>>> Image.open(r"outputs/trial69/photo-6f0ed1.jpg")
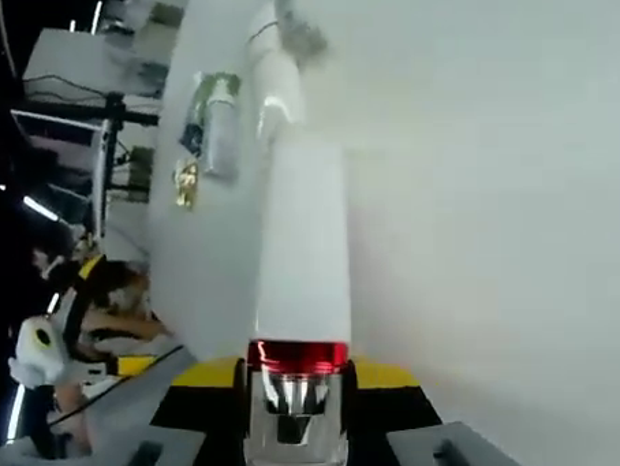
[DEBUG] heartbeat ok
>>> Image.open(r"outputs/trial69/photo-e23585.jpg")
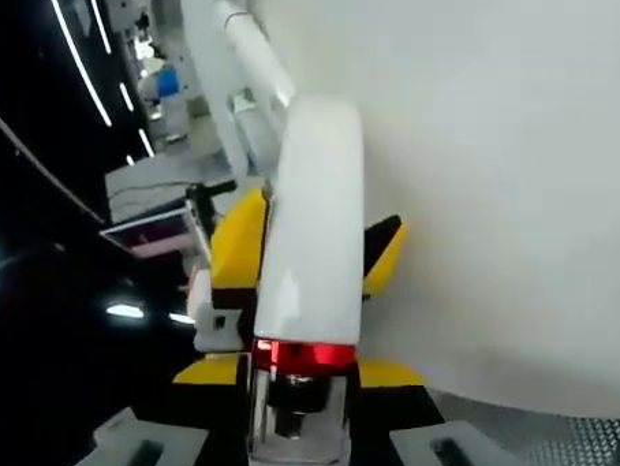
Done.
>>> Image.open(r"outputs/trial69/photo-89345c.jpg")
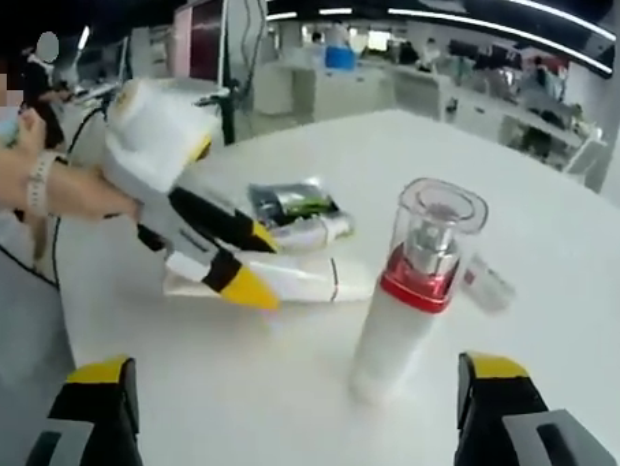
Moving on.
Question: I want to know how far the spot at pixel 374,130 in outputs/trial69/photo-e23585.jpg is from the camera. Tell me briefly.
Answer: It's 0.145 m away.

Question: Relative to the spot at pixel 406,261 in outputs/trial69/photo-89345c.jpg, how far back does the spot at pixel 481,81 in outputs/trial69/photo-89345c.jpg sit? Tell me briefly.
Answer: Close to 3.161 m.

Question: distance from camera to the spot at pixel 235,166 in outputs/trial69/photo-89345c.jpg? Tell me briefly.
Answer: Close to 0.541 m.

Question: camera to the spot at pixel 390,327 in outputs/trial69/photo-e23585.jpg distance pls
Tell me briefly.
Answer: Around 0.202 m.

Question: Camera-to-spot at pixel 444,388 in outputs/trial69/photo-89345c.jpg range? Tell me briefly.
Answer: 0.199 m or so.

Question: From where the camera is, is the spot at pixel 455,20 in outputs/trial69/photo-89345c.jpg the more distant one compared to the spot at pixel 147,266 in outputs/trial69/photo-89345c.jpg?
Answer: Yes.

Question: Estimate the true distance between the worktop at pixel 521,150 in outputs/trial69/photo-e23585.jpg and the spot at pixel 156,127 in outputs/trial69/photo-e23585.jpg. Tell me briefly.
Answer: Straight line: 5.589 m.

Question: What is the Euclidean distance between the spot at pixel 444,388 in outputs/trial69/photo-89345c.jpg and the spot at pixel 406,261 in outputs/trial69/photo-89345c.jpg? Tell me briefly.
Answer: My estimate is 0.155 m.

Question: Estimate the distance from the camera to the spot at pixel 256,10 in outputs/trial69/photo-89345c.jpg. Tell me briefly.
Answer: It's roughly 3.453 m from the lens.

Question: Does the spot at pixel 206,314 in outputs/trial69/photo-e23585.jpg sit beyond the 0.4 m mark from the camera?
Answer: No.

